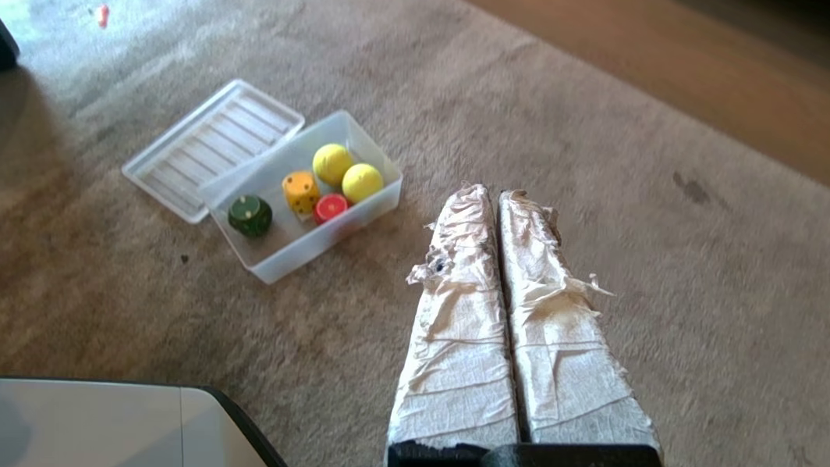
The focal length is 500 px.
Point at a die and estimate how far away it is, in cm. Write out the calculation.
Pixel: (300, 187)
Opposite edges: (295, 172), (309, 215)
Size in pixels = sqrt((309 - 295)^2 + (215 - 172)^2) = 45 px
True size ≈ 7.3 cm
Depth = focal length * true size / size in pixels = 500 * 7.3 / 45 = 81.1 cm
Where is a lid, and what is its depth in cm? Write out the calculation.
Pixel: (241, 124)
Opposite edges: (156, 198), (268, 95)
Size in pixels = sqrt((268 - 156)^2 + (198 - 95)^2) = 152 px
True size ≈ 27.5 cm
Depth = focal length * true size / size in pixels = 500 * 27.5 / 152 = 90.5 cm
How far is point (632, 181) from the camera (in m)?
0.881
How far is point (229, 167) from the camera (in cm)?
87.4
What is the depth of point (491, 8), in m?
1.107
